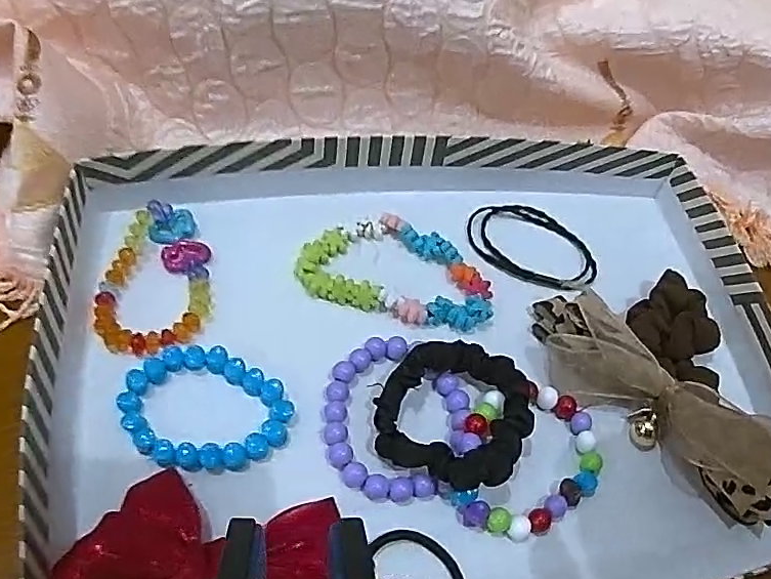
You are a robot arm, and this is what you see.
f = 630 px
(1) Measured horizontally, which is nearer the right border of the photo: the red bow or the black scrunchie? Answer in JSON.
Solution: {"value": "the black scrunchie"}
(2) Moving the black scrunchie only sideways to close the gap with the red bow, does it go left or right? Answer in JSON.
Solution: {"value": "left"}
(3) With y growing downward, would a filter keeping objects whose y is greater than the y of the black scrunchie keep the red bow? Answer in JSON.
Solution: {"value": "yes"}
